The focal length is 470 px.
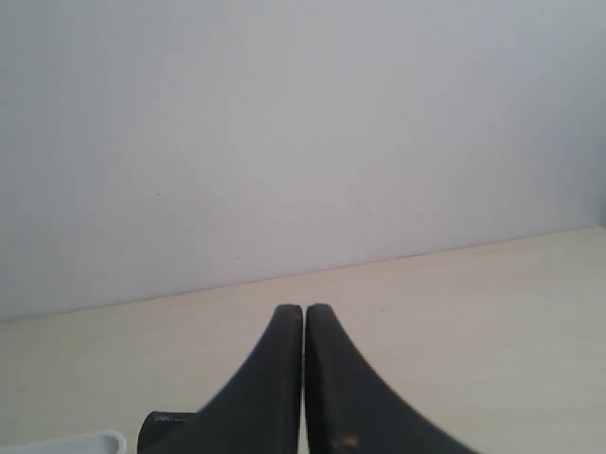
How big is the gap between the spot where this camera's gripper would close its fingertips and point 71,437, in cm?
44.5

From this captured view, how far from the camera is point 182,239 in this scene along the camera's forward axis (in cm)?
70.8

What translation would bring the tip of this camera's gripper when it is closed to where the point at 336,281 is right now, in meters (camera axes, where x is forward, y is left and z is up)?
(0.561, -0.049, -0.073)

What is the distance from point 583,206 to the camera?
0.705 meters

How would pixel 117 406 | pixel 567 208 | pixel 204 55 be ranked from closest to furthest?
pixel 117 406 → pixel 204 55 → pixel 567 208

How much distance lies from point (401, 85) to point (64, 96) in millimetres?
453

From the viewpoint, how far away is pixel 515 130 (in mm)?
663

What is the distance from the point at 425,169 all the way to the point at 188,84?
35.3 centimetres

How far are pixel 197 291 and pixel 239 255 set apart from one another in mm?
86

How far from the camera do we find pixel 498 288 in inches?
23.21

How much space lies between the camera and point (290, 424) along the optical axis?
0.068 m

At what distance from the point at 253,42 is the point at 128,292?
1.389ft

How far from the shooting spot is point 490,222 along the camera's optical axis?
710 mm

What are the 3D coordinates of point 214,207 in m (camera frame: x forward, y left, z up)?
(0.693, 0.130, 0.001)

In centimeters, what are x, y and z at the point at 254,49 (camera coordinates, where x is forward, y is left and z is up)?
(62.2, 6.3, 21.1)

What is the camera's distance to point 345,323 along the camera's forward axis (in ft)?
1.874

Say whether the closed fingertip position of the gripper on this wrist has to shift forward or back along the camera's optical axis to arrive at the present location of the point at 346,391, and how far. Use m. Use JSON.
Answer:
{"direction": "back", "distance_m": 0.043}

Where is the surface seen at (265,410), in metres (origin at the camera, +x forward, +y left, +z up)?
(0.071, 0.005, -0.031)

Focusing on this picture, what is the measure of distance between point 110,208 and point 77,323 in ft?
0.579

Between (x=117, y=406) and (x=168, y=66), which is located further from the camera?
(x=168, y=66)

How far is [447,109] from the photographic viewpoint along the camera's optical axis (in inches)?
25.57

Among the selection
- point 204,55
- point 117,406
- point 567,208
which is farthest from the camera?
point 567,208

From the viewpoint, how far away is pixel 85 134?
2.126 feet

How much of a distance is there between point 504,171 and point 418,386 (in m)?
0.372

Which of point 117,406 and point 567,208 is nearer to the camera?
point 117,406

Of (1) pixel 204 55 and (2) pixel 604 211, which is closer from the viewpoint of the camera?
(1) pixel 204 55

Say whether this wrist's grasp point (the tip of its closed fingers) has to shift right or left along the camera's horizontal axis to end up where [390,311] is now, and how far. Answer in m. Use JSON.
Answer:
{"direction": "right", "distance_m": 0.108}
